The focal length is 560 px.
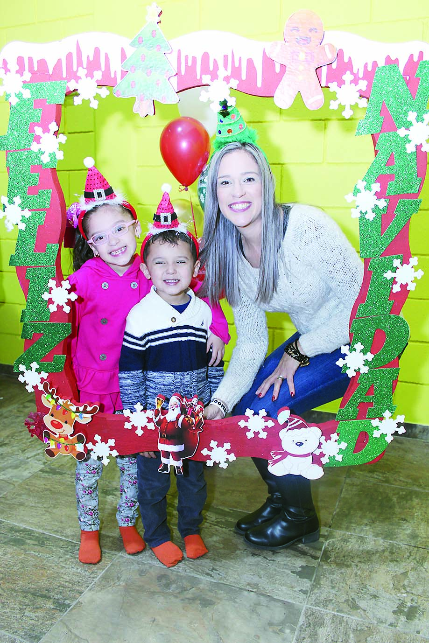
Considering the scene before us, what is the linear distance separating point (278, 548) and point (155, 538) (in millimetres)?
361

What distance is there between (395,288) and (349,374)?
0.24m

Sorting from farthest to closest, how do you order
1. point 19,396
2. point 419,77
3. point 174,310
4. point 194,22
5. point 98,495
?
point 19,396, point 194,22, point 98,495, point 174,310, point 419,77

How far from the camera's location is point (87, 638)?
1307 mm

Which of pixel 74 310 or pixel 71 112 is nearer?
pixel 74 310

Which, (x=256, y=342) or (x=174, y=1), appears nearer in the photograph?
(x=256, y=342)

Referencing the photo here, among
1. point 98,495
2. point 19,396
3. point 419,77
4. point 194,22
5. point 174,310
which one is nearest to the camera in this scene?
point 419,77

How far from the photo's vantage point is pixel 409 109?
4.09ft

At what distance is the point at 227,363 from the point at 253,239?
1.17 m

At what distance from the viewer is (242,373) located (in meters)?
1.59

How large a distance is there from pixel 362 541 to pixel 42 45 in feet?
5.31

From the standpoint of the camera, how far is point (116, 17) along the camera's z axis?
238 centimetres

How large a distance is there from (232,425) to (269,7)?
5.48 ft

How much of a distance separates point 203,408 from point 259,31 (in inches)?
61.5

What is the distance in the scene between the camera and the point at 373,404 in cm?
143

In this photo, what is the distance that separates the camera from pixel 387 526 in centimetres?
176

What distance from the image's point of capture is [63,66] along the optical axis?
135 cm

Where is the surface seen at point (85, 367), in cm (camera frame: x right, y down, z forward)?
(-36, 13, 156)

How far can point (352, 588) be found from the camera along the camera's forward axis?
1482mm

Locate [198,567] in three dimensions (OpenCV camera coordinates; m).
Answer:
(-0.04, 0.69, 1.55)

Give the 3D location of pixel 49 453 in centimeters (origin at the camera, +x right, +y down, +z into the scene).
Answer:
(-45, 36, 151)

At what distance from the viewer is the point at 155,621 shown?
136 cm

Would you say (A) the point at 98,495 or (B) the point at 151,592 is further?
(A) the point at 98,495
